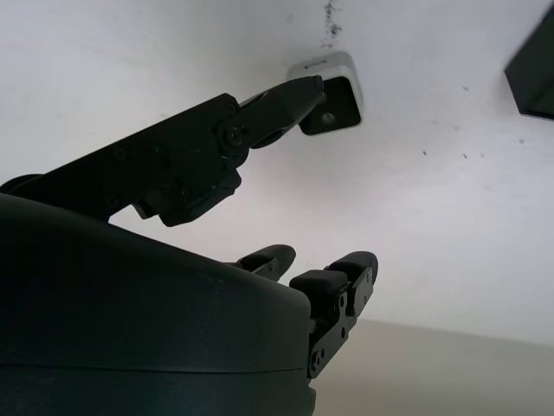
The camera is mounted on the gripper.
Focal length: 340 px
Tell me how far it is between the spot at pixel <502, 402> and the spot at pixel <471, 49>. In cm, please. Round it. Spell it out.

Ninety-nine centimetres.

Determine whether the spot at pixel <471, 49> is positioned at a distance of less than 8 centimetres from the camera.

No.

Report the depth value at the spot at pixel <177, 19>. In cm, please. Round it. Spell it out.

Twenty centimetres.

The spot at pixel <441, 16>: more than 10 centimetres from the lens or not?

Yes.

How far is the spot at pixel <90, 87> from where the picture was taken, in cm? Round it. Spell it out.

Twenty-five centimetres.

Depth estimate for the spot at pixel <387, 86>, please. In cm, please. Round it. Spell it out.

Twenty-two centimetres.

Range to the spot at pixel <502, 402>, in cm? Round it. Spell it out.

Eighty-five centimetres.

